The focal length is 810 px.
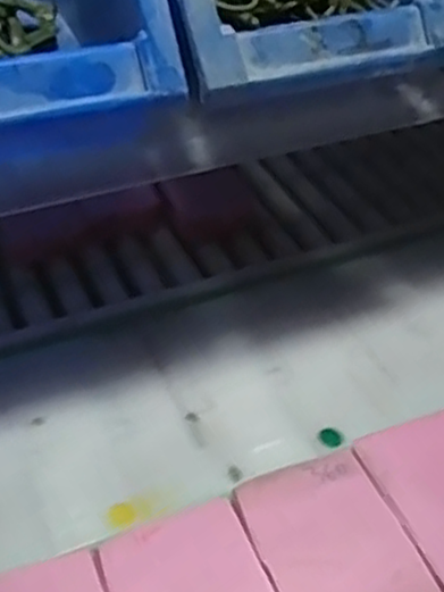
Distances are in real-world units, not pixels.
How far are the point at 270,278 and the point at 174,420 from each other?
116 millimetres

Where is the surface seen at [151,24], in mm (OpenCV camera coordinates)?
(-27, -103, 307)

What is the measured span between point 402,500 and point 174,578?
0.303 feet

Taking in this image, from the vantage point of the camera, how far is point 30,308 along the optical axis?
0.427 m

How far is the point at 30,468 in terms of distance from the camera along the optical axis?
338mm

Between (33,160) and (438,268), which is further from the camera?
(438,268)

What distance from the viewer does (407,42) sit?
0.341 meters

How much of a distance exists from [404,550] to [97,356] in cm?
16.8

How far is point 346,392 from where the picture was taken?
1.220 ft

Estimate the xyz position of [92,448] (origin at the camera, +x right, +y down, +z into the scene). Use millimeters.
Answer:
(-55, 64, 346)

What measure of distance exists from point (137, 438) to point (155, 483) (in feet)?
0.080

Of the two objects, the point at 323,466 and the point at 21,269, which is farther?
the point at 21,269

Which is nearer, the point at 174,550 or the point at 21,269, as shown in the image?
the point at 174,550

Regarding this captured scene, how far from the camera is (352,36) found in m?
0.334

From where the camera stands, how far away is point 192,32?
30.8cm

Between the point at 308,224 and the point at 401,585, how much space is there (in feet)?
0.804

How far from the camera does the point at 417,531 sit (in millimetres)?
302

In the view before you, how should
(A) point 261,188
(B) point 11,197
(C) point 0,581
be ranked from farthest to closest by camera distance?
(A) point 261,188 → (B) point 11,197 → (C) point 0,581

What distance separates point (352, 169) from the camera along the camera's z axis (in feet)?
1.731

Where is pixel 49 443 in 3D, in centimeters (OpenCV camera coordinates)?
(-7.3, 6.3, 34.8)

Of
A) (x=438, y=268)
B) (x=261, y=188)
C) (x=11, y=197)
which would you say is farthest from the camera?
(x=261, y=188)

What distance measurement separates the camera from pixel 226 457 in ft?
1.126

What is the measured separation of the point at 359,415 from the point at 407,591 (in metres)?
0.093
